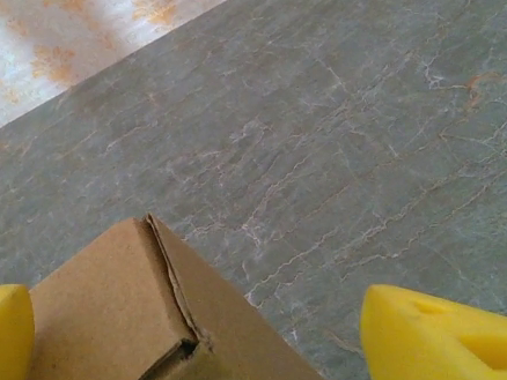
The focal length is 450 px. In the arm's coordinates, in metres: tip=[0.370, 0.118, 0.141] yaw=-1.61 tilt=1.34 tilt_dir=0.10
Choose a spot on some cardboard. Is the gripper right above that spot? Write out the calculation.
Cardboard: at (144, 334)
Going straight down, the gripper lands at: (198, 307)
Offset right in the image: about -0.003 m
Offset up in the image: about -0.010 m
Image right, in the arm's axes = (cos(yaw), sin(yaw)) = (cos(-1.61), sin(-1.61)) = (-0.039, -0.999)
Image up, in the arm's axes = (-sin(yaw), cos(yaw)) = (0.999, -0.039)
Move = offset right * image right + offset up * image up = -0.003 * (-0.039, -0.999) + (-0.010) * (0.999, -0.039) = (-0.010, 0.003) m
New position = tip + move = (0.370, 0.118) + (-0.010, 0.003) = (0.360, 0.121) m
Length of the move = sqrt((-0.010)^2 + 0.003^2) = 0.010 m
Lined up (within 0.02 m)? 0.010 < 0.02, so yes
